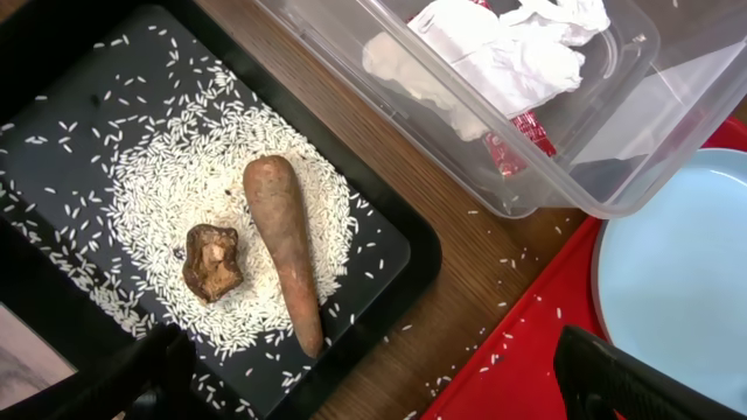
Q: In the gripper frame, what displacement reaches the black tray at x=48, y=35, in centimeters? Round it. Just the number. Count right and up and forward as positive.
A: [-20, 7, 18]
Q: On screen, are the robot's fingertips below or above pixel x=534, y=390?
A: above
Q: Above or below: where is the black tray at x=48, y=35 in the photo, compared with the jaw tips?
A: above
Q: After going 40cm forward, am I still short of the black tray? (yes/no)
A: no
